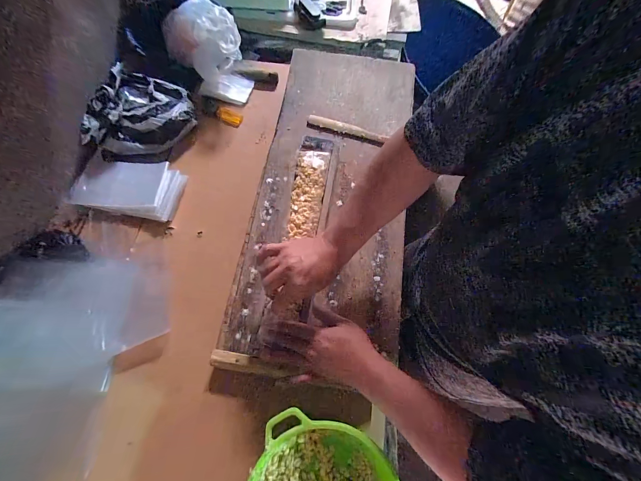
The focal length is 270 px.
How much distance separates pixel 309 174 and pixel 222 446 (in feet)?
1.770

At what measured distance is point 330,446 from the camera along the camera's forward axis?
1.438 ft

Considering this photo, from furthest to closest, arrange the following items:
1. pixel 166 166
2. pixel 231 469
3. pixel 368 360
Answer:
pixel 166 166, pixel 231 469, pixel 368 360

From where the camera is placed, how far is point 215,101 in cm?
69.9

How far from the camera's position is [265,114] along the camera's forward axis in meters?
0.685

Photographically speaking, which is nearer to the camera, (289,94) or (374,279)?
(374,279)

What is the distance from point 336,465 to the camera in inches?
16.85

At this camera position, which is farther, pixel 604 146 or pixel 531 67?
pixel 531 67

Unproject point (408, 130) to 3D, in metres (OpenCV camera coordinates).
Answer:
(0.116, -0.144, 0.358)

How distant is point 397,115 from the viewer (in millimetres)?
628

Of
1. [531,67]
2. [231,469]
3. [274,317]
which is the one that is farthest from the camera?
[231,469]

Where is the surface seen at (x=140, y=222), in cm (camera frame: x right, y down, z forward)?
(-38.1, -3.7, 57.8)

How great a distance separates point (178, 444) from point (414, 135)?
638 millimetres

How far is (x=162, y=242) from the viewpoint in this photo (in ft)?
1.850

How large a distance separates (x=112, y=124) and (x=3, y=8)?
0.212m

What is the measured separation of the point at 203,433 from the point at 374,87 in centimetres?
81.5

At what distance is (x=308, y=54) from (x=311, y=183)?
37.4 centimetres

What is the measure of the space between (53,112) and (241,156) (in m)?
0.391

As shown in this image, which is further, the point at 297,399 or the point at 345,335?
the point at 297,399

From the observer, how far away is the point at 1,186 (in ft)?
1.774

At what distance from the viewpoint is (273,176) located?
0.579m

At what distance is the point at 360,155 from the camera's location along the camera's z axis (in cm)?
59.1

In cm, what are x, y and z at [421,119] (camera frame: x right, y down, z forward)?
(12.7, -15.3, 34.5)
